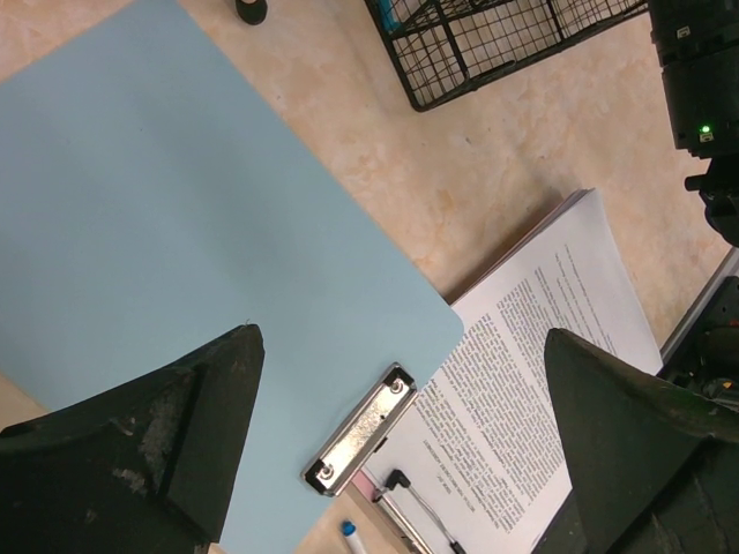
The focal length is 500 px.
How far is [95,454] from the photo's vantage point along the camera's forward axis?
0.073 metres

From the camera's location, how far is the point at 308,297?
0.341 meters

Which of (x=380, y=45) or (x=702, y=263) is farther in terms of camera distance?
(x=702, y=263)

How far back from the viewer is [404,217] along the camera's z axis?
15.11 inches

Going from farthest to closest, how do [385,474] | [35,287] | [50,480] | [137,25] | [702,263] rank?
[702,263], [385,474], [137,25], [35,287], [50,480]

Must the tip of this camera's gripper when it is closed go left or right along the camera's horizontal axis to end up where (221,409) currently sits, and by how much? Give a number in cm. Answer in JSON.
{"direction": "left", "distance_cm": 4.4}

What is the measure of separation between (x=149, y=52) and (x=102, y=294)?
0.493ft

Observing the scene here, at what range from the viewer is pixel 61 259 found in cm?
29.0

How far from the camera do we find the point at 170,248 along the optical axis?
312 millimetres

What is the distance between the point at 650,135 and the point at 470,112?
23.8cm

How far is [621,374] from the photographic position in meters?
0.100

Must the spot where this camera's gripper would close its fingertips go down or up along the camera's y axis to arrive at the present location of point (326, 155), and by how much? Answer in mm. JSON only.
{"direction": "up", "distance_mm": 106}

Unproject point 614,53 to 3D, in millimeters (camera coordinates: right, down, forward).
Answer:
(252, -229, 493)

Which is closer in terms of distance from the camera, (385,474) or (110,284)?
(110,284)

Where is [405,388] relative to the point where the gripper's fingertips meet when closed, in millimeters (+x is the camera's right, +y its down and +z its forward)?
(17, 59, 203)

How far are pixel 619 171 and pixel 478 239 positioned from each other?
19.6 cm

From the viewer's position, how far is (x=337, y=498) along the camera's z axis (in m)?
0.352

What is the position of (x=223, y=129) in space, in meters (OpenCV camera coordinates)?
(-0.094, -0.095, 0.328)

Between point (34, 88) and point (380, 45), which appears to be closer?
point (34, 88)

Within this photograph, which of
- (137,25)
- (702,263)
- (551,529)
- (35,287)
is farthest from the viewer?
(702,263)

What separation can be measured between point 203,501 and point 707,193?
322 mm

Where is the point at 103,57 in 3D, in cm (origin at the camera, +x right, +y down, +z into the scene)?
(-15.7, -13.0, 30.2)

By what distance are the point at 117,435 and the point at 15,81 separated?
290 millimetres

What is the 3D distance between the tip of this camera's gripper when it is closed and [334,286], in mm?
202

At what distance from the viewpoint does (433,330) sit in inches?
14.54

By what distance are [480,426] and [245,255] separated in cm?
22.3

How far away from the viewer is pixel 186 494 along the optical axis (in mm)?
102
